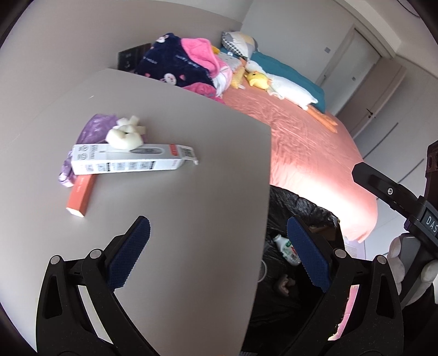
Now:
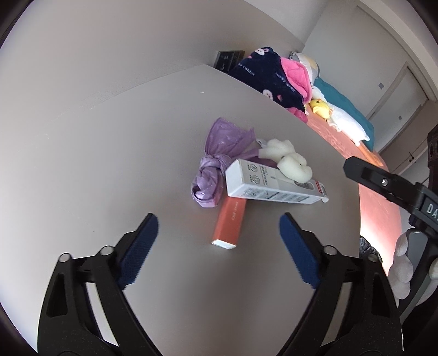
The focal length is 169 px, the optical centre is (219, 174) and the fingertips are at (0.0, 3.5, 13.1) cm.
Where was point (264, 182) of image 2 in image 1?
[91, 157]
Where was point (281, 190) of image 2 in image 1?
[110, 160]
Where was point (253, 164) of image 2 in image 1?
[86, 145]
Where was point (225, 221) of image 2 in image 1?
[71, 194]
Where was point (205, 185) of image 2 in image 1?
[63, 170]
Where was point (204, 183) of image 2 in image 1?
[63, 169]
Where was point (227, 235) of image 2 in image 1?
[72, 204]
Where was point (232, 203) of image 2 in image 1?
[79, 179]
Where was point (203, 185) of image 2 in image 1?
[62, 171]
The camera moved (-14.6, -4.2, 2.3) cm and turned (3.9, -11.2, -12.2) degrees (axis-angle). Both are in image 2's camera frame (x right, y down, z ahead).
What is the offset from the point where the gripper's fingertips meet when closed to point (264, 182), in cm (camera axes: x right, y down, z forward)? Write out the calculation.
Match in image 1: (91, 157)
Lens distortion: too large to triangulate
Estimated depth: about 14.9 cm
Right of the camera = (x - centre x) * depth / focal length = (264 - 219) * 14.9 / 169 = 4.0 cm
Down from the camera = (y - centre y) * depth / focal length = (182 - 174) * 14.9 / 169 = 0.7 cm
From the fingertips = (right, down, depth) - fingertips = (4.0, 0.7, 14.9) - (0.0, 3.5, 13.1) = (4.0, -2.8, 1.8) cm
Between the fingers? no
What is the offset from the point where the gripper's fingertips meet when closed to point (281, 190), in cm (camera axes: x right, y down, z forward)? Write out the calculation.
Match in image 1: (110, 160)
Lens distortion: too large to triangulate
Estimated depth: about 15.6 cm
Right of the camera: about 6.1 cm
Down from the camera: about 1.6 cm
From the fingertips = (right, down, depth) - fingertips = (6.1, 1.6, 15.6) - (0.0, 3.5, 13.1) = (6.1, -1.9, 2.5) cm
Between the fingers? no
